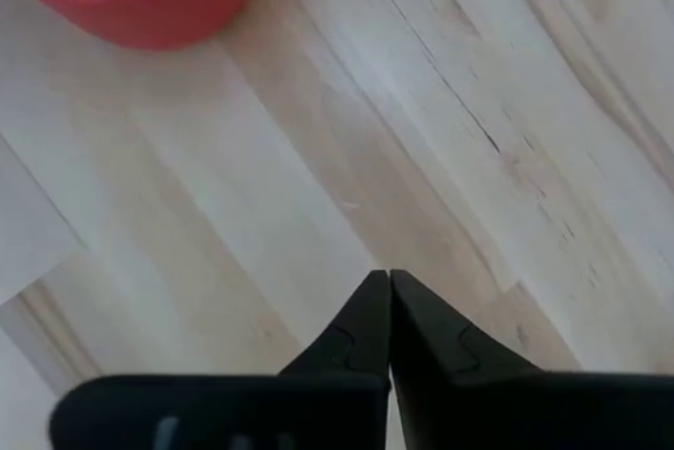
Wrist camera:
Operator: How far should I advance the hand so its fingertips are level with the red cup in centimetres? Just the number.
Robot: 4.7
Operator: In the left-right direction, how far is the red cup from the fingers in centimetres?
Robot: left by 7.1
